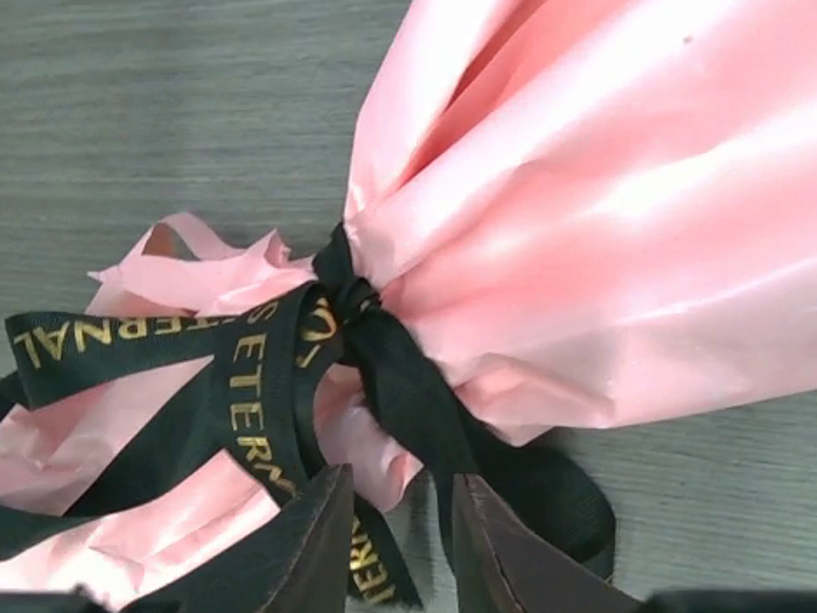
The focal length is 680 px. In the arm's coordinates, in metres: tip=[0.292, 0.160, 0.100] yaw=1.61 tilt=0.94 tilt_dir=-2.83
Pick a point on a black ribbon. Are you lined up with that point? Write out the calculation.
Black ribbon: at (183, 340)
Spot straight below the gripper: (492, 467)
Offset right in the picture: about -0.063 m
Offset up in the picture: about 0.035 m
Picture right, in the arm's axes = (cos(yaw), sin(yaw)) = (cos(1.61), sin(1.61)) = (-0.039, 0.999)
Picture up, in the arm's axes = (-sin(yaw), cos(yaw)) = (-0.999, -0.039)
Move = offset right * picture right + offset up * picture up = -0.063 * (-0.039, 0.999) + 0.035 * (-0.999, -0.039) = (-0.033, -0.064) m
Goal = tip + move = (0.292, 0.160) + (-0.033, -0.064) = (0.259, 0.096) m
Distance to move = sqrt((-0.033)^2 + (-0.064)^2) = 0.072 m
Lined up (within 0.02 m)? 0.072 >= 0.02, so no
